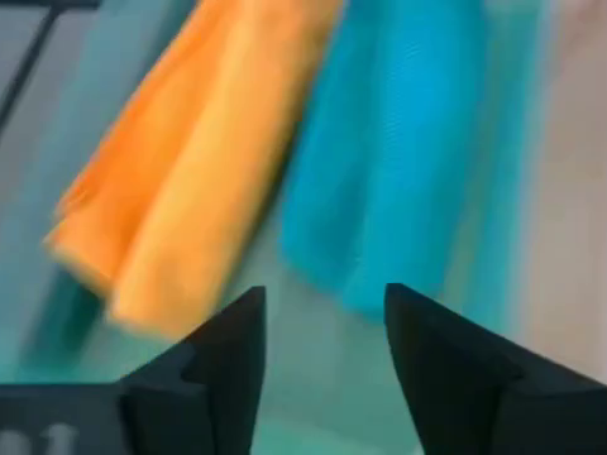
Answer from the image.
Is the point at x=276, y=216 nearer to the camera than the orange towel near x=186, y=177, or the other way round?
The orange towel near x=186, y=177.
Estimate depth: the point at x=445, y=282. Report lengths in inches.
7.1 in.
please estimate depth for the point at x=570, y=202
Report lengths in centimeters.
18.2 cm.
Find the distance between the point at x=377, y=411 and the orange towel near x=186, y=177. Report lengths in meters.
0.125 m.
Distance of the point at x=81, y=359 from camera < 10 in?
Yes.
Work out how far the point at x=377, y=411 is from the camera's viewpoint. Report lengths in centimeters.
16.8 cm.
